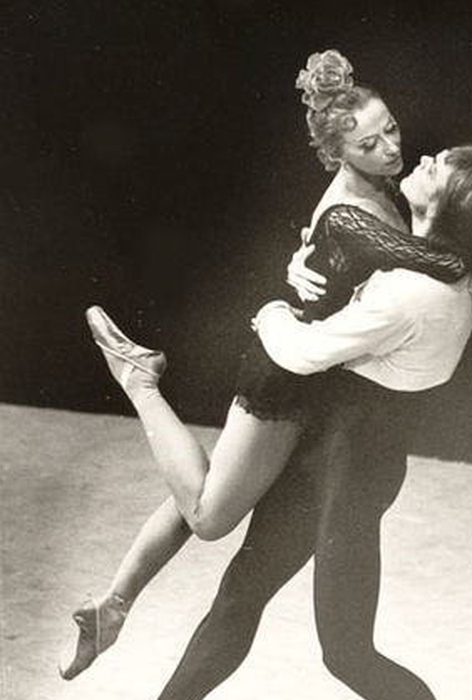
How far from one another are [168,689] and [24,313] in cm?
301

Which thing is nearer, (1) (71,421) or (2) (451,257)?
(2) (451,257)

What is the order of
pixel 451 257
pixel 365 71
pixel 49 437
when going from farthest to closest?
pixel 49 437 > pixel 365 71 > pixel 451 257

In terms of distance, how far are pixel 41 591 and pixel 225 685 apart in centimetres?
127

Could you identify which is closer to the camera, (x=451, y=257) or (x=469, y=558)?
(x=451, y=257)

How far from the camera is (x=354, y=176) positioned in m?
9.91

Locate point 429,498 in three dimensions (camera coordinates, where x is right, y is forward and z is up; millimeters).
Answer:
(645, 13550, -494)

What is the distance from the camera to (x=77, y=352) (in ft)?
42.9

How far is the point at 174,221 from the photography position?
40.5 ft

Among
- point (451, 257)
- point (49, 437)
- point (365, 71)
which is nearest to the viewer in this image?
point (451, 257)

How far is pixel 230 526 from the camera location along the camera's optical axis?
10.0 m

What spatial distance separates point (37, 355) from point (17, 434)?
103 centimetres

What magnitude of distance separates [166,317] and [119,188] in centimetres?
89

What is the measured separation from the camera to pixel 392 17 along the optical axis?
12.2 meters

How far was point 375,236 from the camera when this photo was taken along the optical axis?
9.71 metres

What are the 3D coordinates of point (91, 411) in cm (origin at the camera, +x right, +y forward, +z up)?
(-48, 1343, -20)

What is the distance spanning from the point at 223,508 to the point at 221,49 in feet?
8.60

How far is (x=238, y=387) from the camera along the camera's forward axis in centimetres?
992

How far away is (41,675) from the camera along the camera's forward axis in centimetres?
1117

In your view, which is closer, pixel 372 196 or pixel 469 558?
pixel 372 196

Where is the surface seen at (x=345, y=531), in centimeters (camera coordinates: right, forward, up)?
(27, 987, -44)

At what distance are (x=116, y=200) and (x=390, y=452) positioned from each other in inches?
97.7

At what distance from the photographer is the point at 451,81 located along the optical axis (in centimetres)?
1214
